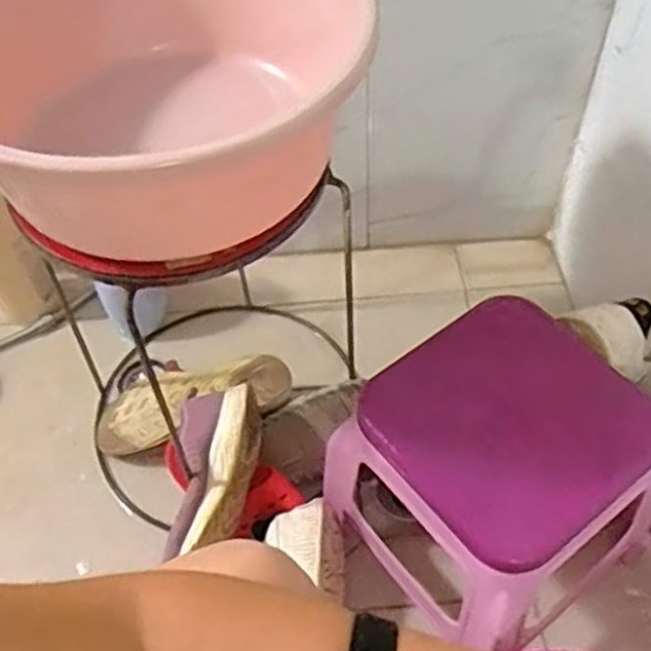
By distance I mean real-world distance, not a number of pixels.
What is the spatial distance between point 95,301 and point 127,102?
0.473m

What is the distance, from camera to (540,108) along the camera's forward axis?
1007mm

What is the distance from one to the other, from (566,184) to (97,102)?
66.3 centimetres

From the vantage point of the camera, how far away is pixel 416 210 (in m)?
1.132

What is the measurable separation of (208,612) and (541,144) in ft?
2.844

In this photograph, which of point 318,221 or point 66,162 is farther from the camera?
point 318,221

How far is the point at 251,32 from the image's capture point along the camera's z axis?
0.731 metres

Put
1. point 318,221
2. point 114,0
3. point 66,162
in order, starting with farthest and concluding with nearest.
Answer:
1. point 318,221
2. point 114,0
3. point 66,162

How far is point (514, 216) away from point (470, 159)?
132mm

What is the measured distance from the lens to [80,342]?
43.11 inches

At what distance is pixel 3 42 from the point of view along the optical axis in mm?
678

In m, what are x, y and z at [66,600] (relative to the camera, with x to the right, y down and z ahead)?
(-0.110, 0.118, 0.338)

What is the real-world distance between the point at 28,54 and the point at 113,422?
47.0cm

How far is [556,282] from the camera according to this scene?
114.1cm

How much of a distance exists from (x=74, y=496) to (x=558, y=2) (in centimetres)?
82.7

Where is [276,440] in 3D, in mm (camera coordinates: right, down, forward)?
(-60, 143, 974)

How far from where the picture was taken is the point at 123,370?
1063 mm

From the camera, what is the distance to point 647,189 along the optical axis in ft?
2.921

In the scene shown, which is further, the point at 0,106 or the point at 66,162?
the point at 0,106

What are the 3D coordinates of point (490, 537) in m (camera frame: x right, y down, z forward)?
(0.148, 0.188, 0.682)

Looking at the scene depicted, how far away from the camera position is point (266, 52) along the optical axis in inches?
28.84

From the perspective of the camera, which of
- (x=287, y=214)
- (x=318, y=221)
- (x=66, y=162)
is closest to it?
(x=66, y=162)

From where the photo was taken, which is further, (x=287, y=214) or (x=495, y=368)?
(x=495, y=368)
